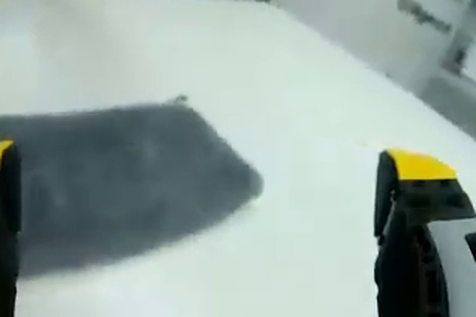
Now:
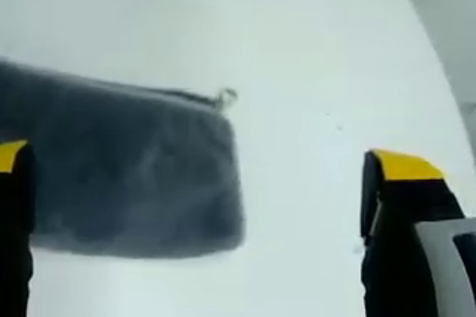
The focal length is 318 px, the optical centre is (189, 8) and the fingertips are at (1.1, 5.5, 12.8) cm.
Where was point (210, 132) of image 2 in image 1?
[186, 118]
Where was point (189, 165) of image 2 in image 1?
[184, 142]
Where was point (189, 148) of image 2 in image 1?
[176, 132]
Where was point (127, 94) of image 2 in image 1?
[108, 110]
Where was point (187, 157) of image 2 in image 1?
[179, 138]
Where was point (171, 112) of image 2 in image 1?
[149, 113]
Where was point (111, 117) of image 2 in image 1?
[102, 132]
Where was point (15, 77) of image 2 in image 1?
[5, 123]
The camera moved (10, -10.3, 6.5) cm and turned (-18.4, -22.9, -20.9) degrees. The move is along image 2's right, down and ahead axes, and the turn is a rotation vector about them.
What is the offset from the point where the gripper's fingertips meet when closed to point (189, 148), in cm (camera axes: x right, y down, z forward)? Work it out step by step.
In image 1: (176, 132)
Lens distortion: large, but it has little effect on this depth
Corrected for the turn = (176, 132) rotated by (18.4, 22.9, 20.9) degrees = (277, 39)
Disparity in y = 39 - 148 = -109 px
Pixels from centre = 39 - 8 = 31 px
Depth = (focal length × move down - pixels from centre × move ahead) / disparity = (318 × (-10.3) - 31 × 6.5) / (-109) = (-3275.4 - 201.5) / (-109) = -3476.9 / (-109) = 31.9 cm
Right of the camera ≈ -0.1 cm
Down from the camera ≈ 15.2 cm
Offset = (right, down, depth) - fingertips = (-0.1, 15.2, 31.9) - (1.1, 5.5, 12.8) = (-1.2, 9.7, 19.1) cm
Would the fingertips close on that exact spot? no
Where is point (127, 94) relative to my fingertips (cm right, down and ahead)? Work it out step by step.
In image 1: (108, 110)
Lens distortion: small
Corrected for the turn = (108, 110) rotated by (18.4, 22.9, 20.9) degrees = (225, -6)
Disparity in y = -6 - 94 = -100 px
Pixels from centre = -6 - 8 = -14 px
Depth = (focal length × move down - pixels from centre × move ahead) / disparity = (318 × (-10.3) - (-14) × 6.5) / (-100) = (-3275.4 - (-91)) / (-100) = -3184.4 / (-100) = 31.8 cm
Right of the camera ≈ -6.5 cm
Down from the camera ≈ 9.1 cm
Offset = (right, down, depth) - fingertips = (-6.5, 9.1, 31.8) - (1.1, 5.5, 12.8) = (-7.6, 3.6, 19.0) cm
Would the fingertips close on that exact spot? no
